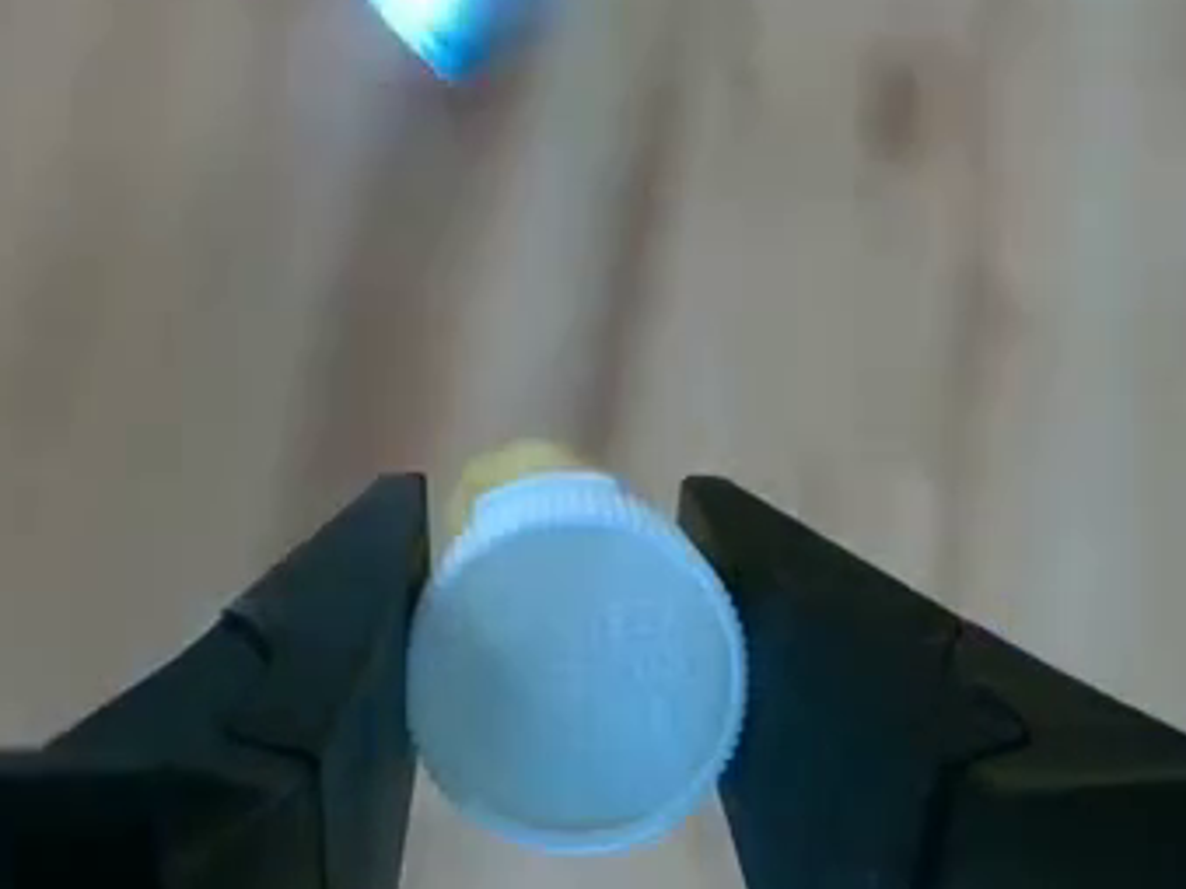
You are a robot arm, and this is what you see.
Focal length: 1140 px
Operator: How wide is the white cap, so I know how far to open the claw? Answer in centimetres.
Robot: 2.5 centimeters
